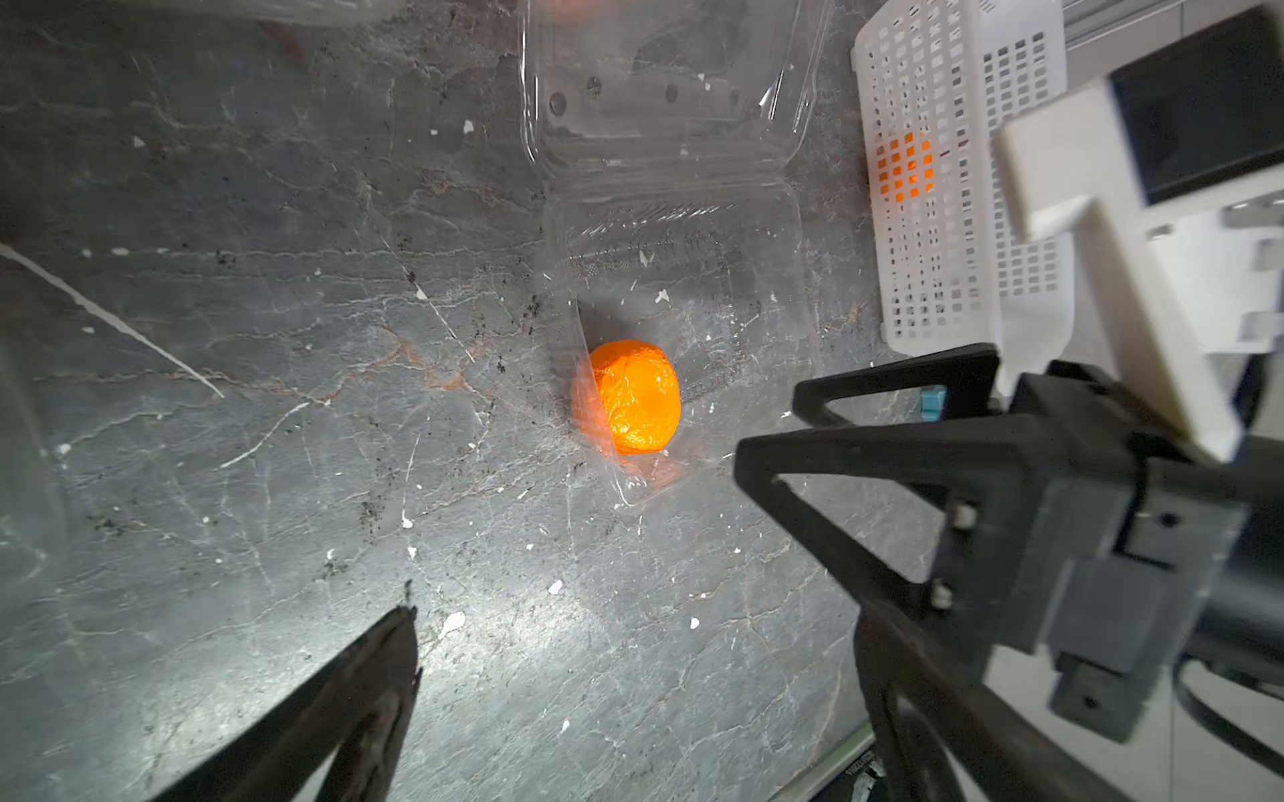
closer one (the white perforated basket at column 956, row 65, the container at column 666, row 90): The container
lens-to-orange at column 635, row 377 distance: 8.7 in
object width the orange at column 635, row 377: 1.6 in
